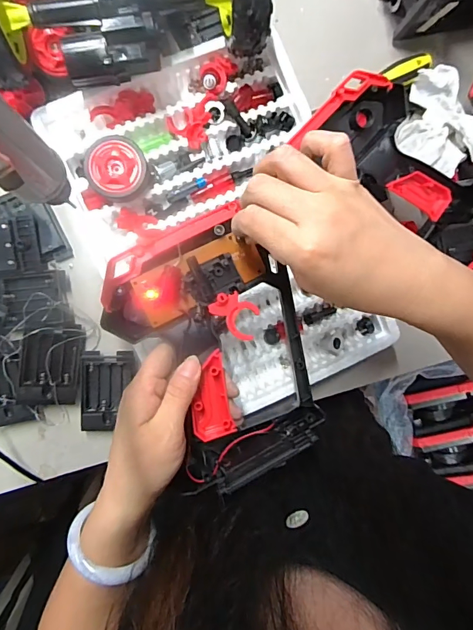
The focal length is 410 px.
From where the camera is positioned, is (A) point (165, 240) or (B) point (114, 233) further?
(B) point (114, 233)

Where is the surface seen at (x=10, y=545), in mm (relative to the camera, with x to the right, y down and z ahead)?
(-386, 393, 695)

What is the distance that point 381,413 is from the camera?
690 mm

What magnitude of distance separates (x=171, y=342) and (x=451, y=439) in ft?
1.874

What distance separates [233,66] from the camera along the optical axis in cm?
40.1

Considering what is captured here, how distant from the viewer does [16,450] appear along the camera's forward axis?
42.6 centimetres

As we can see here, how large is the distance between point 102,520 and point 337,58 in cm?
50.9

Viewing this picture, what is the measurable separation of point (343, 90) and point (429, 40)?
17.8 cm

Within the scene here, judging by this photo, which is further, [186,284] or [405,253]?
[186,284]

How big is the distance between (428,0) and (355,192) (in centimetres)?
28.8

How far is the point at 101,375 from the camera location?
1.411 ft

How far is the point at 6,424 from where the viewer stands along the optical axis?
1.359ft

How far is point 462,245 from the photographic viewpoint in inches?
17.83

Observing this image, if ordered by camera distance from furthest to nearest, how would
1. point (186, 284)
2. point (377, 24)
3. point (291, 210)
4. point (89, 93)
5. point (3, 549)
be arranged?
point (3, 549)
point (377, 24)
point (89, 93)
point (186, 284)
point (291, 210)

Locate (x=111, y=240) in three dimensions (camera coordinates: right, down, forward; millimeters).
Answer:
(-126, -76, 413)

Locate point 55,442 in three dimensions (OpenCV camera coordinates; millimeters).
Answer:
(-191, 134, 429)

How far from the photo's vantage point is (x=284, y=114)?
41.2 centimetres

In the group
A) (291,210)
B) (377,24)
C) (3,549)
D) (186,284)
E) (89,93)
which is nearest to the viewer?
(291,210)

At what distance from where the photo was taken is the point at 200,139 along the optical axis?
0.400 metres

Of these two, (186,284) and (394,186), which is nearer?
(186,284)

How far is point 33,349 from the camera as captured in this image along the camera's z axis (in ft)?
1.330

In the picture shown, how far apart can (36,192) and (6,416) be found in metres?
0.276

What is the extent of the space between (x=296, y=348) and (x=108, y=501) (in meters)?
0.178
